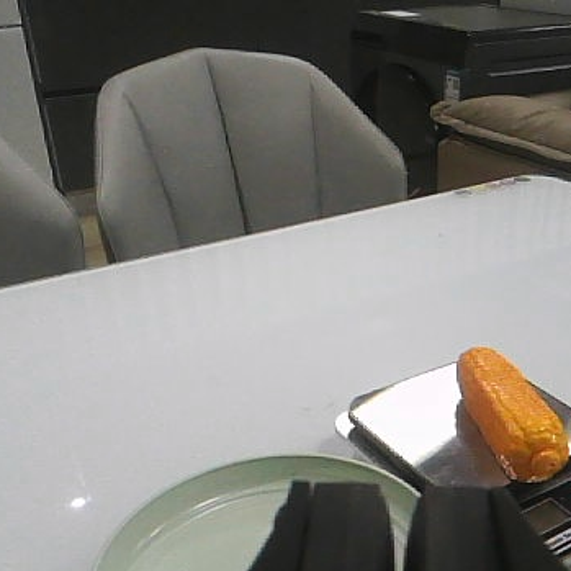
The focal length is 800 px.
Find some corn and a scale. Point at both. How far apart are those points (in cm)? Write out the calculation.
Corn: at (524, 434), depth ≈ 47.7 cm
Scale: at (411, 424), depth ≈ 54.9 cm
Gap across the image ≈ 6.6 cm
Depth gap = 54.9 - 47.7 = 7.2 cm
Straight-line distance = sqrt(gap across the image^2 + depth gap^2) = sqrt(6.6^2 + 7.2^2) = 9.8 cm
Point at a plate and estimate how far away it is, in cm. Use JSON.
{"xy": [179, 557], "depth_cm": 47.4}
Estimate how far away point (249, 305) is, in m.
0.807
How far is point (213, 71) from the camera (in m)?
1.241
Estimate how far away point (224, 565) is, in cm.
47.0
